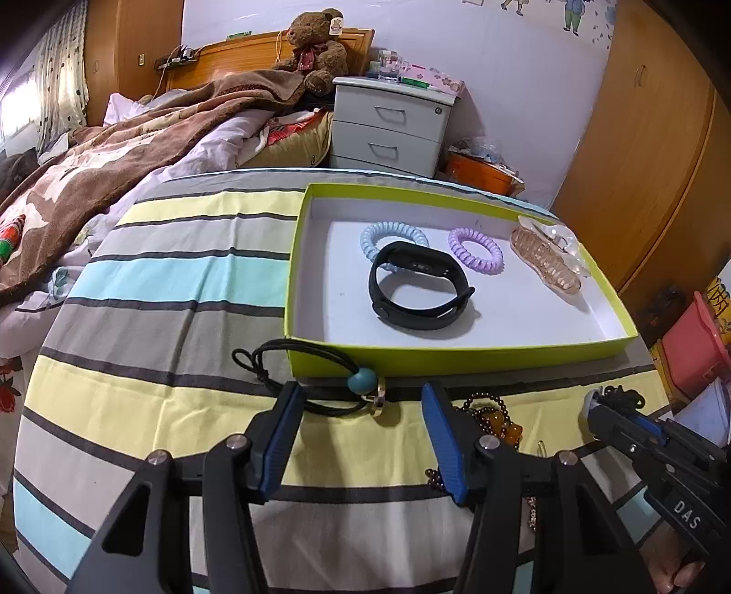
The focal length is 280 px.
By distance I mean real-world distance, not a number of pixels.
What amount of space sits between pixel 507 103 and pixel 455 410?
54.84 inches

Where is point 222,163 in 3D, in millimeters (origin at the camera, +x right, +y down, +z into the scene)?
(-294, -320, 480)

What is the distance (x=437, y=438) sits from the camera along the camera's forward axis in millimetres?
92

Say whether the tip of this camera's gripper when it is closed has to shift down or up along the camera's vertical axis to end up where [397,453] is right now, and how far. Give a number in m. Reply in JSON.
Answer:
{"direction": "down", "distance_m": 0.031}

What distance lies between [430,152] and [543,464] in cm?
95.1

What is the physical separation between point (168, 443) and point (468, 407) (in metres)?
0.152

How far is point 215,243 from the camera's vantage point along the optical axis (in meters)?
0.194

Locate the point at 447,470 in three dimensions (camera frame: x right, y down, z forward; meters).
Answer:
(0.027, 0.050, 0.077)

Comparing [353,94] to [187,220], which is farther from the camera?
[353,94]

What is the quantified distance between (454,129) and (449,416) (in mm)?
1359

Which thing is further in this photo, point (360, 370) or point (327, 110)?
point (327, 110)

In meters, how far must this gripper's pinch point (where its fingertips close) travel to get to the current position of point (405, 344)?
0.040

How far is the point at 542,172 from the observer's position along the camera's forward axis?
1.028 meters

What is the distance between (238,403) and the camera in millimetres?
124

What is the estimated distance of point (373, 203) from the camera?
0.220 metres

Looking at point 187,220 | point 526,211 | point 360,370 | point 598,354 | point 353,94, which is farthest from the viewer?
point 353,94

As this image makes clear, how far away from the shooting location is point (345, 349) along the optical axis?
114mm

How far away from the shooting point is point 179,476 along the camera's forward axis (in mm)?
61

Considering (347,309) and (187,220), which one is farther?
(187,220)

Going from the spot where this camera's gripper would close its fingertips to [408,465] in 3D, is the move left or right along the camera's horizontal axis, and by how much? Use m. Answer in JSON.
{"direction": "right", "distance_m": 0.022}

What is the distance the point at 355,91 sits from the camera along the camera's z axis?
70.1 cm

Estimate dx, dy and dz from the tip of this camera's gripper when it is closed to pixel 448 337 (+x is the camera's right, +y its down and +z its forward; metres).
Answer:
(0.052, -0.021, 0.032)

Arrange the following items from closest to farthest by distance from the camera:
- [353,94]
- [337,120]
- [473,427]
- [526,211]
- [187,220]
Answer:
[473,427] → [187,220] → [526,211] → [353,94] → [337,120]

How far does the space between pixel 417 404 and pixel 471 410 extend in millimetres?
30

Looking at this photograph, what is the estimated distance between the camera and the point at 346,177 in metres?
0.285

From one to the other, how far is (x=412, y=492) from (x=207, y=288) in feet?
0.555

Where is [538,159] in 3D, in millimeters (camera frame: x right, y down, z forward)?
(848, -741, 991)
